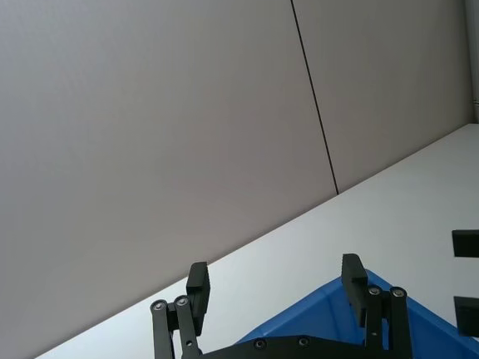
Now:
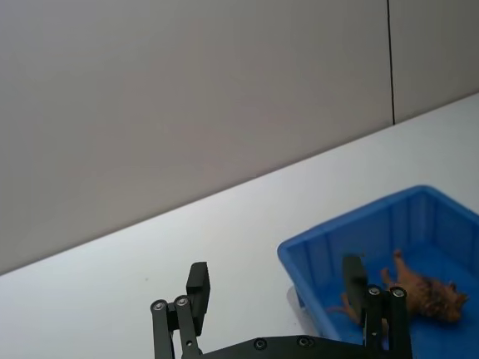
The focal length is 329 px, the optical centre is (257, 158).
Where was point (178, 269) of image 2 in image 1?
out of view
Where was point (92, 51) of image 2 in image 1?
[14, 161]
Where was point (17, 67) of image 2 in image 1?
out of view
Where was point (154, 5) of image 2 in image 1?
[81, 109]
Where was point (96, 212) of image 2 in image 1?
[20, 334]
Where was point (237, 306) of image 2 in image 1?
out of view
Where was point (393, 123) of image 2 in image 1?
[337, 192]
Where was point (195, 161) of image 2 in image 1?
[136, 259]
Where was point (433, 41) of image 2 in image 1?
[360, 113]
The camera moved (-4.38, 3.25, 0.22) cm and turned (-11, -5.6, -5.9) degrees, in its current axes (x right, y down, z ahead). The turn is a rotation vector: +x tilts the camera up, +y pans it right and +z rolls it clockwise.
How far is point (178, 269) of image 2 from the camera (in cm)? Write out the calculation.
In image 1: out of view, so can't triangulate
Depth ≈ 40.9 cm
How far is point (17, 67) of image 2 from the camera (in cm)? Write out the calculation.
In image 1: out of view, so can't triangulate
Depth ≈ 39.6 cm
